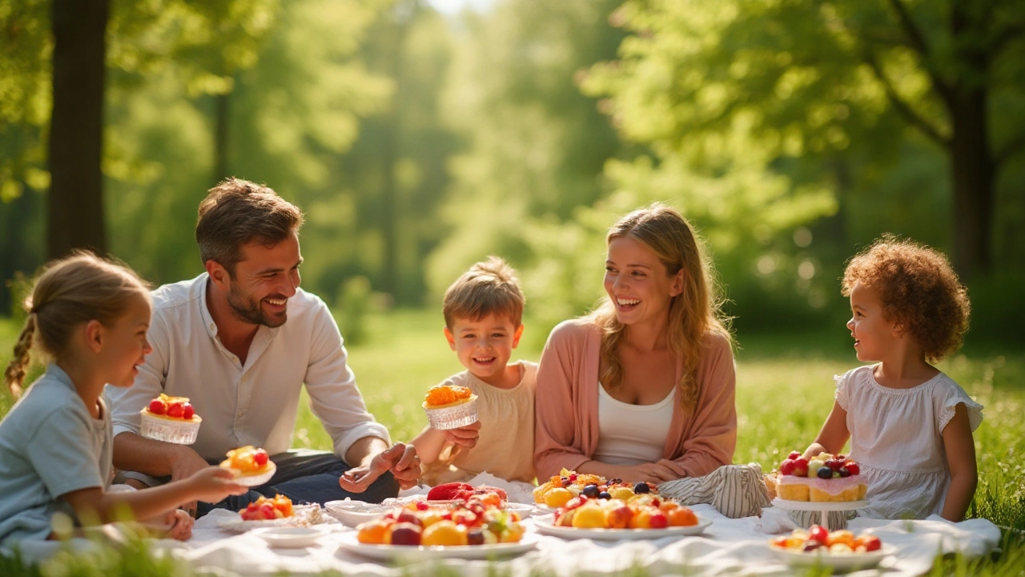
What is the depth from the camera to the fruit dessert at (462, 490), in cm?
464.8
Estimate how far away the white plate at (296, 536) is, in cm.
391.2
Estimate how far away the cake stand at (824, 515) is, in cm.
400.4
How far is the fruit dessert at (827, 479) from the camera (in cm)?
407.4
